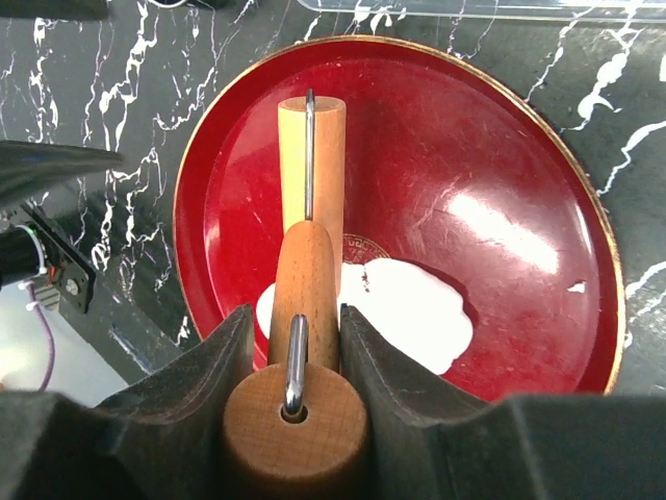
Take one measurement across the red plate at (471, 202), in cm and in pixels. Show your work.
True span ≈ 27.1 cm
Edges: (183, 162), (617, 258)
Apparent span = √((617 - 183)² + (258 - 162)²) = 444 px
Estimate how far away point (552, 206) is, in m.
0.22
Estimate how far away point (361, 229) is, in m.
0.29
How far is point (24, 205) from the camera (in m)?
0.55
